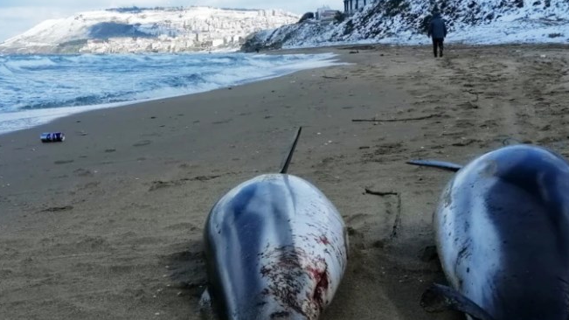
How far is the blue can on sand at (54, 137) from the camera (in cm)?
789.1
